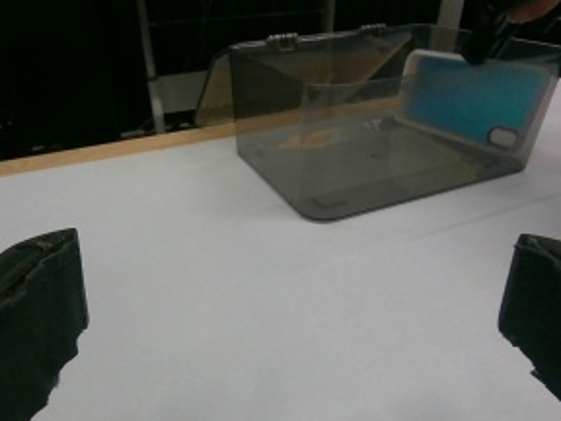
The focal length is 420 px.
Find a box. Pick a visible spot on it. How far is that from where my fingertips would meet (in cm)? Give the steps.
Where the fingertips would meet: pixel (289, 260), depth ≈ 11.4 cm
Box: pixel (378, 123), depth ≈ 28.1 cm
Ahead = object depth − fingertip depth = 28.1 − 11.4 = 16.7 cm
Right of the fingertips ≈ 7.4 cm
Down from the fingertips ≈ -8.0 cm
Distance = √(ahead² + right² + down²) = √(16.7² + 7.4² + (-8.0)²) = 19.9 cm
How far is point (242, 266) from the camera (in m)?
0.27
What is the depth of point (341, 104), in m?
0.26
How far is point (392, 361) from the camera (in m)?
0.21
